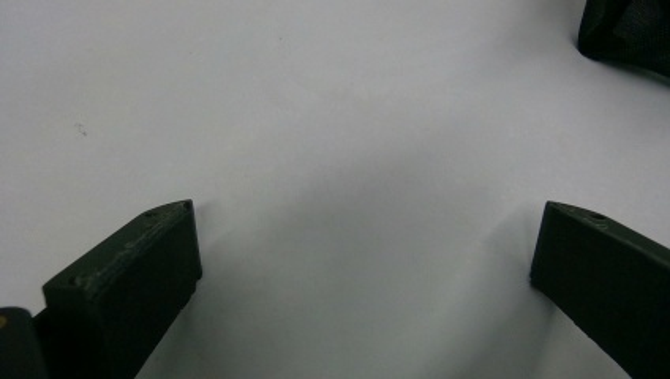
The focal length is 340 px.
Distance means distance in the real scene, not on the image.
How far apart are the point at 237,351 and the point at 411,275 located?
0.051 meters

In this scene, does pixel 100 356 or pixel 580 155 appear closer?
pixel 100 356

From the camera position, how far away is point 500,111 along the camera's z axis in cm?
12.2

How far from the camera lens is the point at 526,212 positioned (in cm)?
10.6

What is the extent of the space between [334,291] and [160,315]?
4.4 cm

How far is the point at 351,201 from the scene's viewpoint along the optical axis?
10.7 cm

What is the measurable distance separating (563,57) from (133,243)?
0.158 metres

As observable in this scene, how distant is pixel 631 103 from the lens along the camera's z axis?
0.124 meters

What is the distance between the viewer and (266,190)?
10.9 centimetres

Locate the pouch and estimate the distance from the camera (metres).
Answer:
(628, 35), 0.121 metres

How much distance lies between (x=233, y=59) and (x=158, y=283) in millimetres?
95

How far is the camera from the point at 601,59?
0.133 m

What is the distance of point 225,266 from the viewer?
98 mm

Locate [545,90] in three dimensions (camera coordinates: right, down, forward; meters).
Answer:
(0.079, -0.036, 0.126)

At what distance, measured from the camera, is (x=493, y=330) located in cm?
9.1

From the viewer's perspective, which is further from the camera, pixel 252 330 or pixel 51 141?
pixel 51 141

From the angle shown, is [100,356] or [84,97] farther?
[84,97]

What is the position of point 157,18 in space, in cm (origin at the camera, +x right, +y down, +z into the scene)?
(-7.4, -7.2, 14.3)
